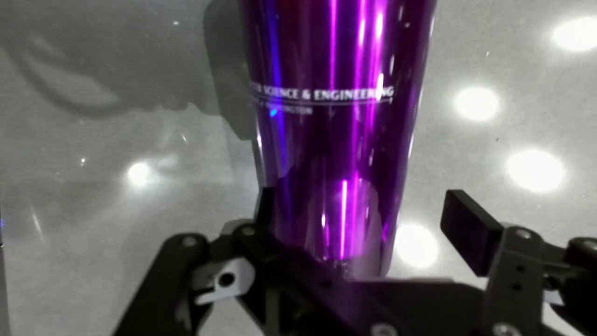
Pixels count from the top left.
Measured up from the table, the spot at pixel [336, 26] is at 3.8 inches.
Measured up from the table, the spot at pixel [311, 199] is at 3.4 inches.
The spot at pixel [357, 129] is 3.6 inches above the table.
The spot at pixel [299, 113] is 3.5 inches above the table.
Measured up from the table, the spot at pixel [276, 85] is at 3.3 inches.
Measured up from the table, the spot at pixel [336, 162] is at 3.5 inches.
